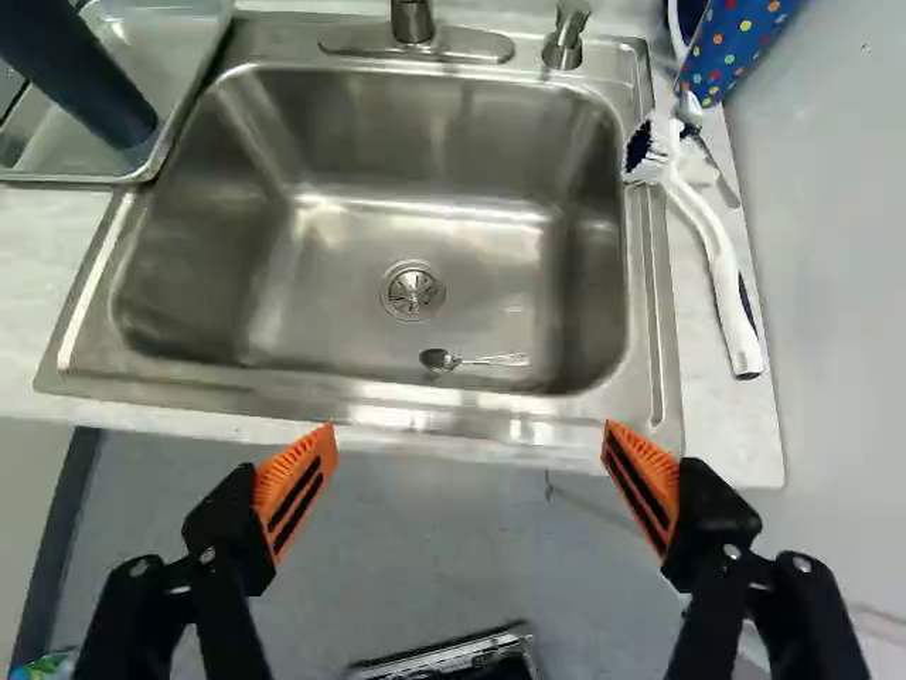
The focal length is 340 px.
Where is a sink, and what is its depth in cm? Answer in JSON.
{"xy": [425, 214], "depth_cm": 58.4}
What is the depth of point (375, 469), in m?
1.077
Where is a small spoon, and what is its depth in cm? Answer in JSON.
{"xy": [473, 360], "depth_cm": 52.6}
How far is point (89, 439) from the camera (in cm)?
103.8
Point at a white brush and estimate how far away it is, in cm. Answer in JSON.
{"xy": [715, 262], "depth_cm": 35.6}
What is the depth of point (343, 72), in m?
0.429
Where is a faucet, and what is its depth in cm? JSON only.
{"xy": [414, 19], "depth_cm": 38.8}
